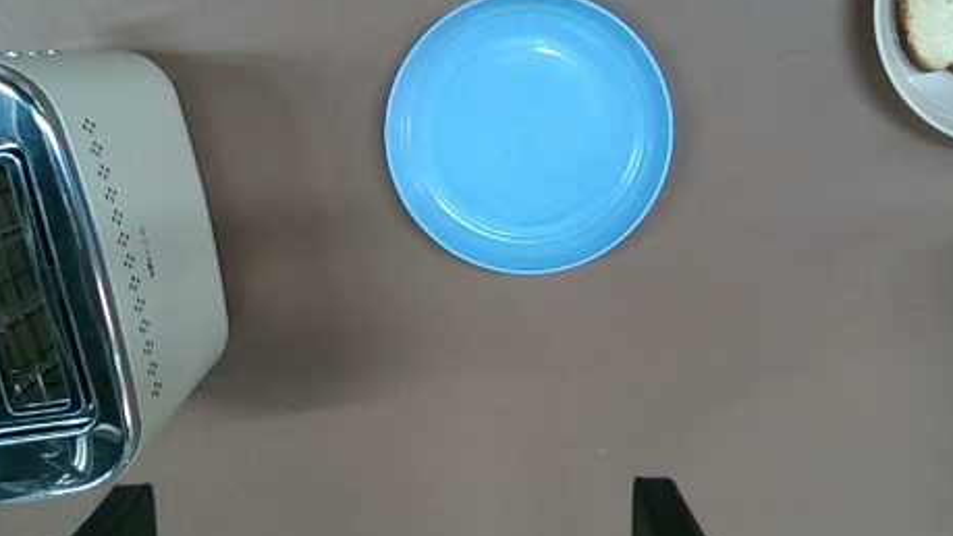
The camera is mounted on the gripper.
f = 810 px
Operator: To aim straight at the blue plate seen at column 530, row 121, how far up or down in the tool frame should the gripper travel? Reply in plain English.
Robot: You need 7.6 centimetres up.
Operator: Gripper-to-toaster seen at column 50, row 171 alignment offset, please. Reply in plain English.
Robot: Go 19.9 centimetres left and 5.0 centimetres up.
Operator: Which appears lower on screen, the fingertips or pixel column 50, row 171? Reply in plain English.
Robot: The fingertips are lower in the 2D image.
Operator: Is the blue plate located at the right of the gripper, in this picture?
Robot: Yes
